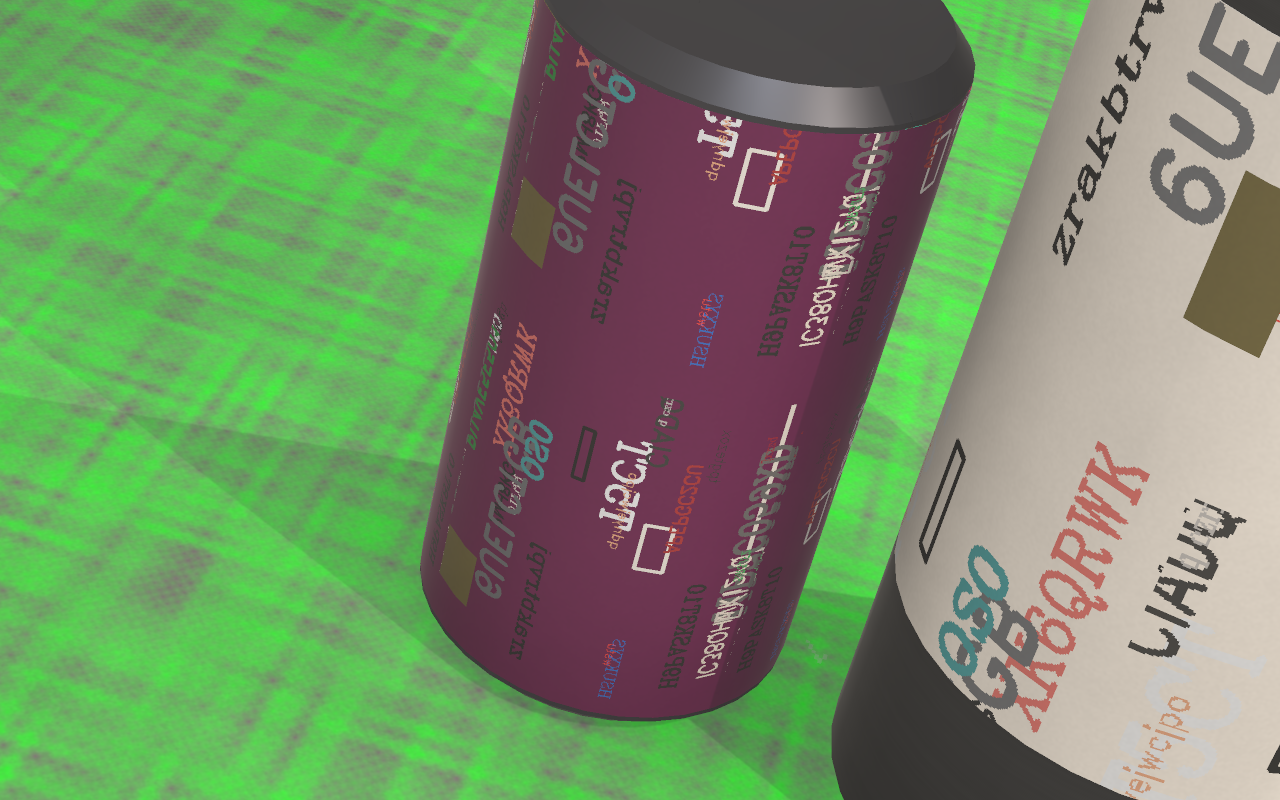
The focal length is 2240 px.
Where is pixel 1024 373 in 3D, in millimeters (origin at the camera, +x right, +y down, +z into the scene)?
(54, -4, 317)

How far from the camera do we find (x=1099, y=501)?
12.17 inches

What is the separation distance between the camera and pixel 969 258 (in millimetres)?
529

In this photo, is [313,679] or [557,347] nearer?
[557,347]

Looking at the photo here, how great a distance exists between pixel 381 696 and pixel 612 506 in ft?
0.182

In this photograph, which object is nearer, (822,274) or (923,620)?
(822,274)

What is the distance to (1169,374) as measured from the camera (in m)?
0.295

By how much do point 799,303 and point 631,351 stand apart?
0.026 meters

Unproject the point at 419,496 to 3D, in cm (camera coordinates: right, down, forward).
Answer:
(-4.1, 1.8, 41.3)

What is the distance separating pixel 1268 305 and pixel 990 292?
5.7 cm

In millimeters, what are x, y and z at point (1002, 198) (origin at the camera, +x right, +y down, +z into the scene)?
(90, -50, 557)

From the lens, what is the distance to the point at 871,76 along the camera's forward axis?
313 mm

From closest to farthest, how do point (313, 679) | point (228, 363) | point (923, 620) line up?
point (923, 620) → point (313, 679) → point (228, 363)

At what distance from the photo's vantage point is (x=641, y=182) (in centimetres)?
31.5

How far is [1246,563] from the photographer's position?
30.2 centimetres

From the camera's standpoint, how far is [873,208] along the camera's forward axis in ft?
1.050

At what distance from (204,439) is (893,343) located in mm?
158

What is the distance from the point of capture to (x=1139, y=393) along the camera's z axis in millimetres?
299

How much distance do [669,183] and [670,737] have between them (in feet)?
0.351

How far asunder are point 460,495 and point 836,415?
0.209ft

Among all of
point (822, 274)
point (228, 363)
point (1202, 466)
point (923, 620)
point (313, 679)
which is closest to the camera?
point (1202, 466)

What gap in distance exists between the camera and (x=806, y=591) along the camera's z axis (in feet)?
1.360
